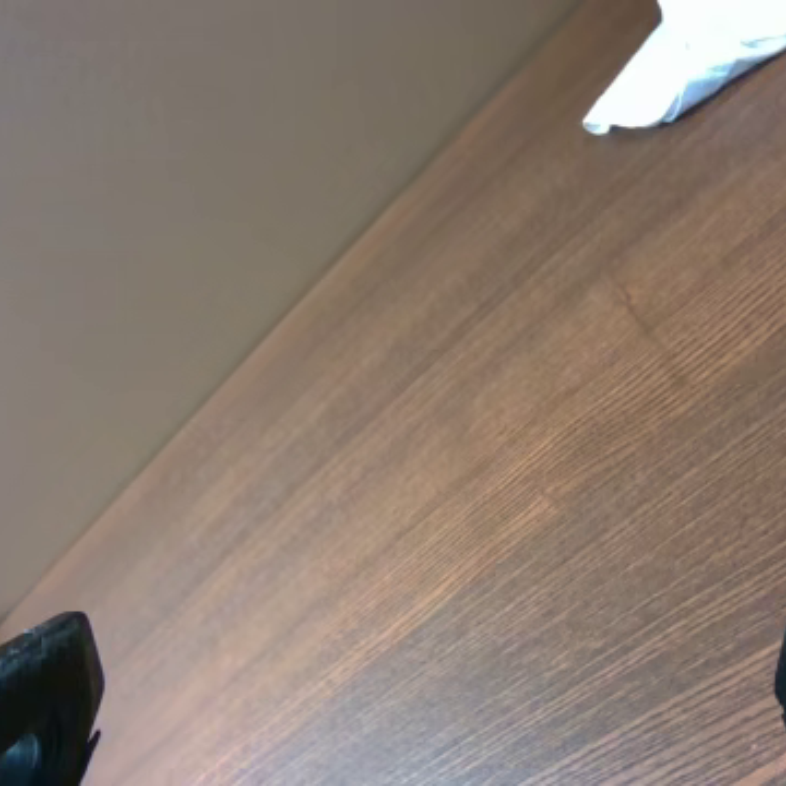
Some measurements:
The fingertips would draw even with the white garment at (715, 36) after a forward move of 346 mm.
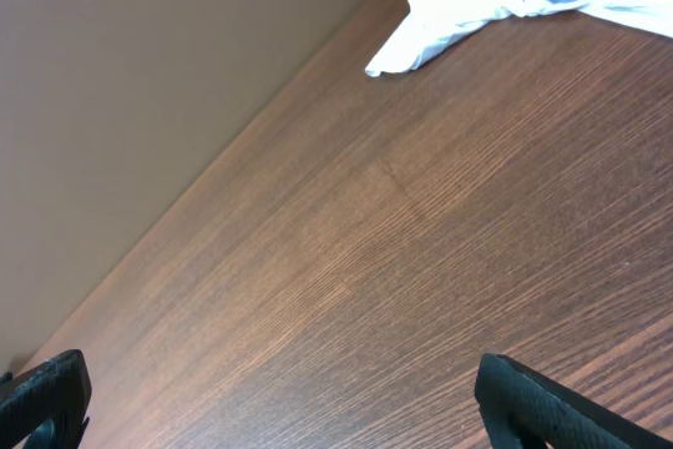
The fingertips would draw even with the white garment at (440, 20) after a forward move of 346 mm.
